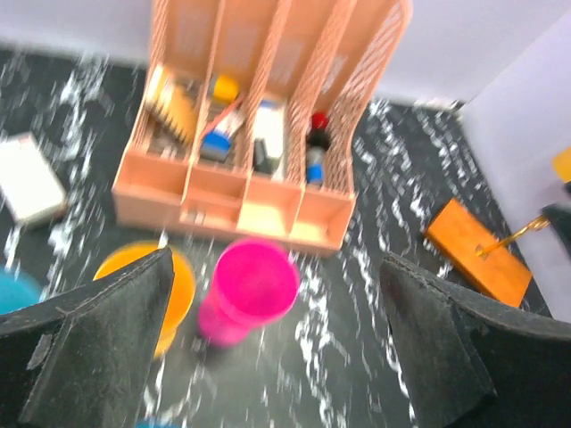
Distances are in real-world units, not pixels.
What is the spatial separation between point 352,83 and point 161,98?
12.40 inches

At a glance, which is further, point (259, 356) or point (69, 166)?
point (69, 166)

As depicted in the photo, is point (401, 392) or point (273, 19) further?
point (273, 19)

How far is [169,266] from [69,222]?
1.300 ft

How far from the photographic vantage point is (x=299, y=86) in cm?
62.5

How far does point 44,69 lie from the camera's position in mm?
563

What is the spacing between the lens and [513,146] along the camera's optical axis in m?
0.792

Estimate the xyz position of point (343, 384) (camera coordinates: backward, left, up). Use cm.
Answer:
(-47.7, -8.8, -23.1)

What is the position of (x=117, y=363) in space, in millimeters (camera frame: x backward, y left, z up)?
(-99, 46, -42)

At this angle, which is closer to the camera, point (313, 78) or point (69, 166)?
point (69, 166)

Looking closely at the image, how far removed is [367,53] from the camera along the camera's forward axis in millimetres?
563

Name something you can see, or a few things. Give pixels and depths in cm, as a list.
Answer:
- white box [31,178]: 43.8 cm

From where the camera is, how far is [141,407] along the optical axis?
0.392 meters

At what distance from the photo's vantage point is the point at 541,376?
0.056 meters

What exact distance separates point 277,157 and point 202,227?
6.57 inches

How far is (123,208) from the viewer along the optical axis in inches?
17.74

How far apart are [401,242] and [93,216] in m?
0.503

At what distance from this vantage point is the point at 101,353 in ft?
0.294
